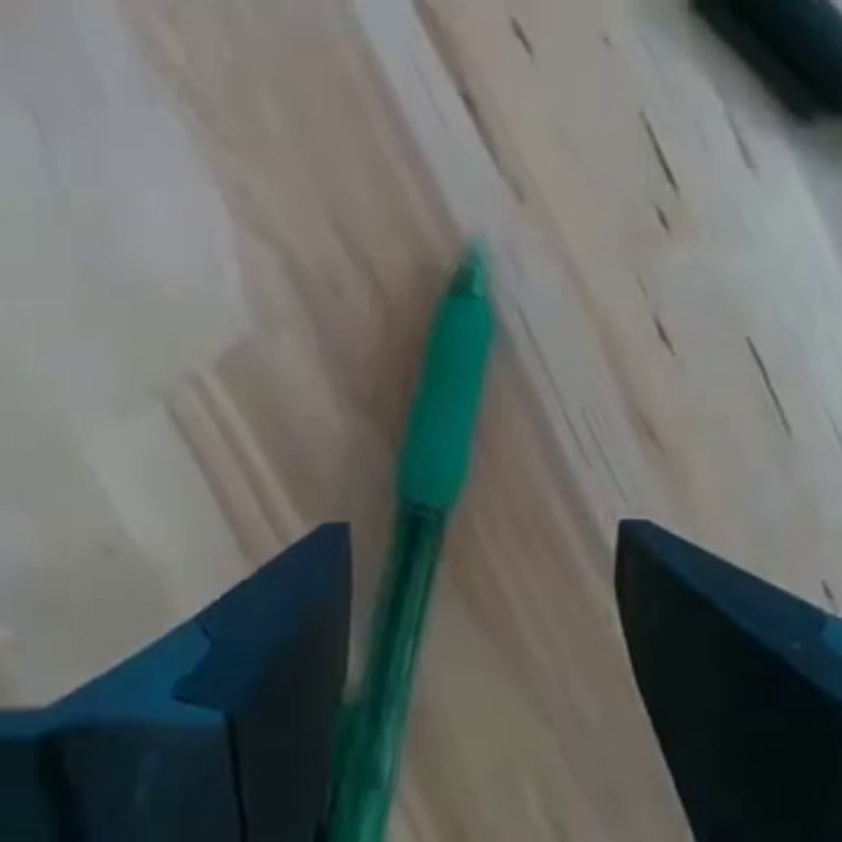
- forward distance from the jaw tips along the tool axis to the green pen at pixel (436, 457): 24 millimetres
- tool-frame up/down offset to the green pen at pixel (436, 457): Up 5 millimetres
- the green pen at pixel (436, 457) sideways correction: Left 8 millimetres
